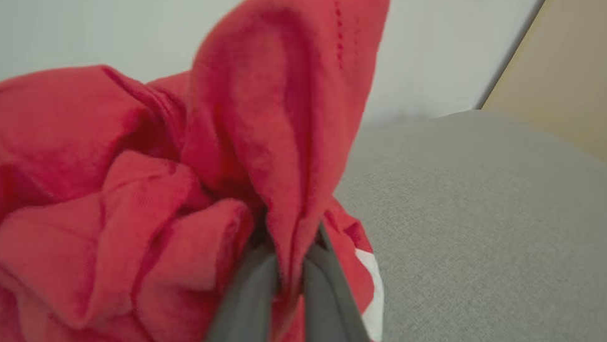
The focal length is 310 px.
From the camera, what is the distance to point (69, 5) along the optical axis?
26.7cm

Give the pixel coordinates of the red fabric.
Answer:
(143, 195)

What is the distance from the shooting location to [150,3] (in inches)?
11.81

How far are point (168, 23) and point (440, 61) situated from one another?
502mm

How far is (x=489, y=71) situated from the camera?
0.73 metres

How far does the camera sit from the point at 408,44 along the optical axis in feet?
1.77

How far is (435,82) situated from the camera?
636mm

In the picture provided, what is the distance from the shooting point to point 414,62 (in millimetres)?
570

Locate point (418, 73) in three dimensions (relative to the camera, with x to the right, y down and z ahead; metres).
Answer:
(0.218, -0.186, 0.595)

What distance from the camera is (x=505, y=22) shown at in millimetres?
653

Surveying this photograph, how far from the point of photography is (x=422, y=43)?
55.6cm

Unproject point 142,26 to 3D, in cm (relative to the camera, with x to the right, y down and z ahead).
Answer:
(-16.4, -14.8, 30.7)
